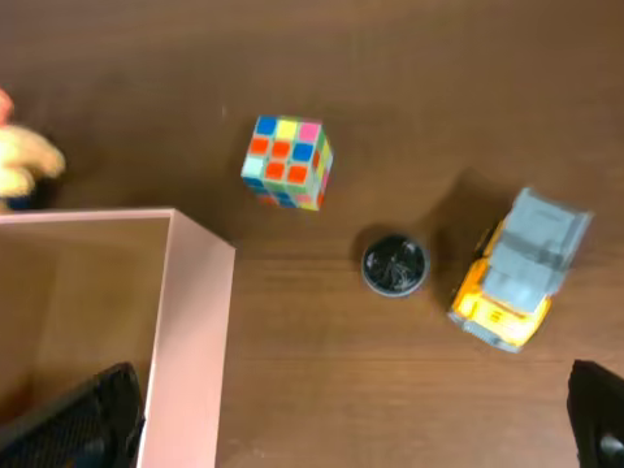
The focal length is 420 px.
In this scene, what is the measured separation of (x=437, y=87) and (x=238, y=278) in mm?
259

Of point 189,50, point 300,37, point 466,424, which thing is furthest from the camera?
point 189,50

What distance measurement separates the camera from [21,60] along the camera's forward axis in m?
0.536

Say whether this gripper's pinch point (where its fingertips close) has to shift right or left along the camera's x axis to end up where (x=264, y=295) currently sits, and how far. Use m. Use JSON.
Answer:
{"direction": "left", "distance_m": 0.048}

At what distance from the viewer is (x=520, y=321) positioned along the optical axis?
273 mm

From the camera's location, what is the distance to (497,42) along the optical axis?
39.6cm

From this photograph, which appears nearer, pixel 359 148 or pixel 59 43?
pixel 359 148

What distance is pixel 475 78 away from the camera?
38.9cm

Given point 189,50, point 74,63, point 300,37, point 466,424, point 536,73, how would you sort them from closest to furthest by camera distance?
point 466,424 → point 536,73 → point 300,37 → point 189,50 → point 74,63

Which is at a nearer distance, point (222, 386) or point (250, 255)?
point (222, 386)

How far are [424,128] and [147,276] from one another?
0.291 m

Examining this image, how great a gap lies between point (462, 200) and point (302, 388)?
0.676 feet

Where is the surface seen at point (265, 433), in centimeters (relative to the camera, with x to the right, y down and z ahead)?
(-3.6, 15.9, 33.8)

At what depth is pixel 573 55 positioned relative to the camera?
373mm

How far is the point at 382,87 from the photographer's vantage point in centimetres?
40.9

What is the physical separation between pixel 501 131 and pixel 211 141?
28.0 cm

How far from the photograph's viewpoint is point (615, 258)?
31.4 cm

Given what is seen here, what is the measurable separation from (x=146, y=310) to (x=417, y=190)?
0.267 meters

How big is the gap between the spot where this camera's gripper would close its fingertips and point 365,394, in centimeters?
25.4

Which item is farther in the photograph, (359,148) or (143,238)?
(359,148)

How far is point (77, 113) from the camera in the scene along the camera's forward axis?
0.488m

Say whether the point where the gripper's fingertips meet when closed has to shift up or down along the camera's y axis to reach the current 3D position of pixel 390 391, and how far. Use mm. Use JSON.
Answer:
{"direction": "down", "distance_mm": 89}

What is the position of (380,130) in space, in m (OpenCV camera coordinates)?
(0.065, -0.098, 0.395)

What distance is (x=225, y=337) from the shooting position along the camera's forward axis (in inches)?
14.42

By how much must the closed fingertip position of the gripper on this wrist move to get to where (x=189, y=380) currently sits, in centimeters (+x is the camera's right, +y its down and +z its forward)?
(-9.3, 6.9, 21.0)

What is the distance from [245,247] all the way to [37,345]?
21.0 cm

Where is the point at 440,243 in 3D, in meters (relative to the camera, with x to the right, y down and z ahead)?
(0.109, 0.008, 0.350)
